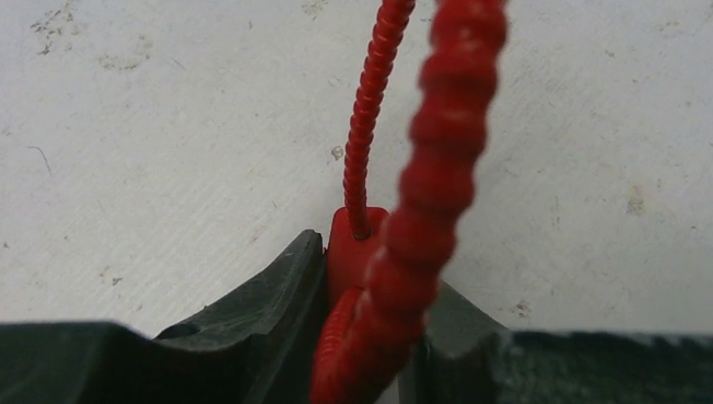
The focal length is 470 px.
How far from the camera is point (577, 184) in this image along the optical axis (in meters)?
0.165

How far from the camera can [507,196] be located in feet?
0.550

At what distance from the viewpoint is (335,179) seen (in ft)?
0.590

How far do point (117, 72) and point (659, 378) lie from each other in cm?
23.2

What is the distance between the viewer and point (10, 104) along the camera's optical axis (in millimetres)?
215

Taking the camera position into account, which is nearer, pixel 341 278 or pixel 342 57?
pixel 341 278

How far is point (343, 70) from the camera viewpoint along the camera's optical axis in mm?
196

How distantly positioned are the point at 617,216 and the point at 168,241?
16.2 centimetres

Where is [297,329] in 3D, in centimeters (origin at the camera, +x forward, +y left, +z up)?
(7.7, 0.9, -2.0)

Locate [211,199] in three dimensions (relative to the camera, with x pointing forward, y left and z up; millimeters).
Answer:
(184, 55, 1)

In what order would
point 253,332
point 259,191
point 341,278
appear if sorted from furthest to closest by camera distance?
point 259,191 → point 341,278 → point 253,332

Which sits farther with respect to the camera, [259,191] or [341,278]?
[259,191]

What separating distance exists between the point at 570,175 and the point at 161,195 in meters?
0.155

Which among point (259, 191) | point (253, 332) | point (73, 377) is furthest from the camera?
point (259, 191)

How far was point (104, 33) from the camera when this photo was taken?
0.222 meters

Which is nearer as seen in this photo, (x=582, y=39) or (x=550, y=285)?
(x=550, y=285)

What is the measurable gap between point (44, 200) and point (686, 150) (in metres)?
0.247

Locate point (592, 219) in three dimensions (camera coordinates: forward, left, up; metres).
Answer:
(0.160, -0.082, -0.006)

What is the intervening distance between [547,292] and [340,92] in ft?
0.357

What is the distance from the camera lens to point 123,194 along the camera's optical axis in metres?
0.191

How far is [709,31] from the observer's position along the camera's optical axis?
0.179m

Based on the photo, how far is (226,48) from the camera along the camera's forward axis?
0.209 m

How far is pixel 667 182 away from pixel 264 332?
154mm
